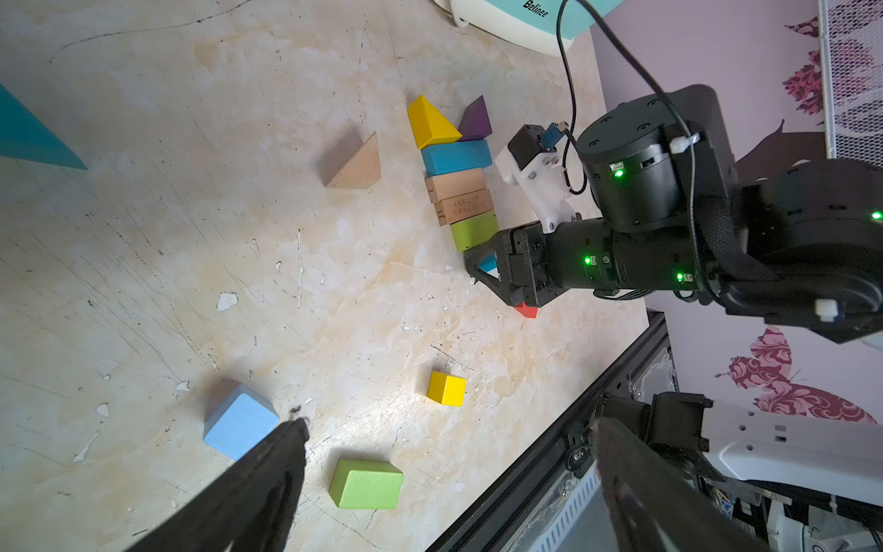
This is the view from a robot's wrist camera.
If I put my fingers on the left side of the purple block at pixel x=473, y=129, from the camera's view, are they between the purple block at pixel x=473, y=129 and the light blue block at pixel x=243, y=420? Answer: Yes.
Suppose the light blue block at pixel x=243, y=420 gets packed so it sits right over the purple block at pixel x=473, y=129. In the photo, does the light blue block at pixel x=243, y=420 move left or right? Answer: Right.
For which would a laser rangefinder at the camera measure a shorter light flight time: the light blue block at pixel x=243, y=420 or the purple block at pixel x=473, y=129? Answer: The light blue block.
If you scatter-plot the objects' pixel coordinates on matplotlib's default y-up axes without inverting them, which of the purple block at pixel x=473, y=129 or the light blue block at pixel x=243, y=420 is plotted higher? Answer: The light blue block.
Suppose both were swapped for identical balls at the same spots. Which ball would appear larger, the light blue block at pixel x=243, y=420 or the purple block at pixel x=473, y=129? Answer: The light blue block.
